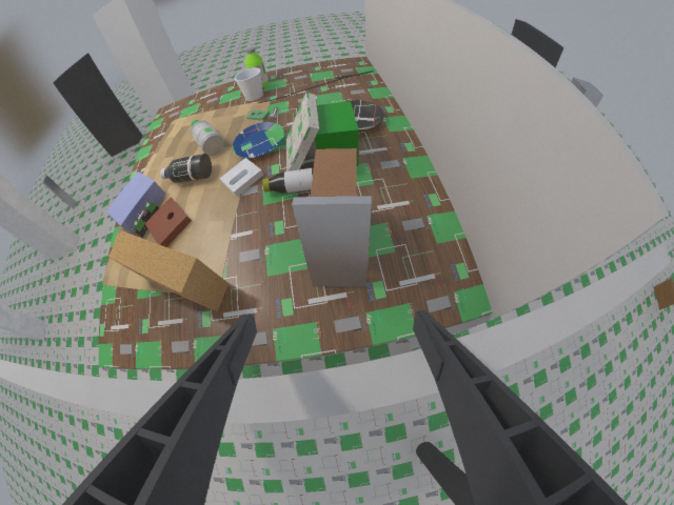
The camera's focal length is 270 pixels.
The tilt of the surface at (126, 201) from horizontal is 0°.
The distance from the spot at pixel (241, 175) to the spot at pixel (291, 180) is 15.2 centimeters.
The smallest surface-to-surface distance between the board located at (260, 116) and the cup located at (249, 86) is 7.4 centimeters.
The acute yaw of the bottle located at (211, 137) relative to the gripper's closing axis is 51°.
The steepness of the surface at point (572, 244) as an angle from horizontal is 90°.
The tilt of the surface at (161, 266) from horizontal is 0°.
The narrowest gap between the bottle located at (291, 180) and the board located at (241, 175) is 3.7 centimeters.
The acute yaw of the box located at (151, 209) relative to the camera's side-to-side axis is 68°.
